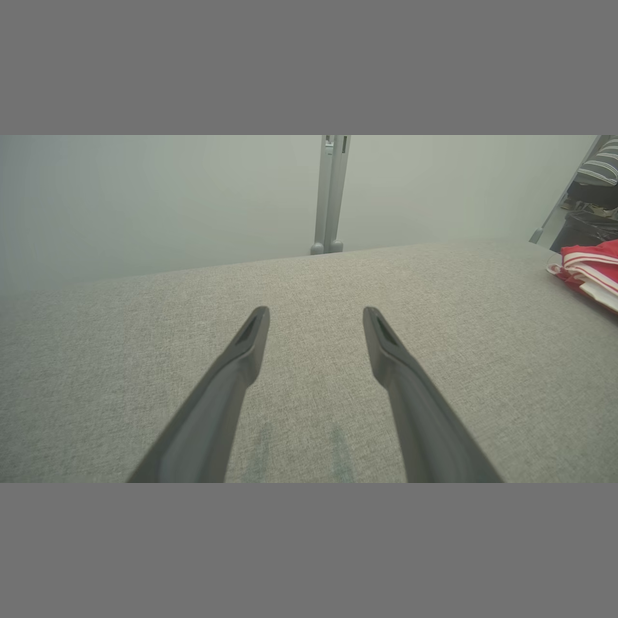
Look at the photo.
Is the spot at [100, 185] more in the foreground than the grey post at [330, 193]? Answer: yes
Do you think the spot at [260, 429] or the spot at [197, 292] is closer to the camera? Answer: The spot at [260, 429] is closer.
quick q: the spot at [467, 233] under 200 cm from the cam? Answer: yes
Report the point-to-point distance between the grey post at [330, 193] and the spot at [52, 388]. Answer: It comes to 61.6 cm.
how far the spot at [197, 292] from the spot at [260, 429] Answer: It comes to 17.8 cm.
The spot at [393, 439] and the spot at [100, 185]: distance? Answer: Best guess: 63.7 cm.
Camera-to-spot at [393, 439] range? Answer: The depth is 15.7 cm.
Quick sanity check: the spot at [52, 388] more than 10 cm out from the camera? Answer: yes
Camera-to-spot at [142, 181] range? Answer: It's about 46.5 cm away.
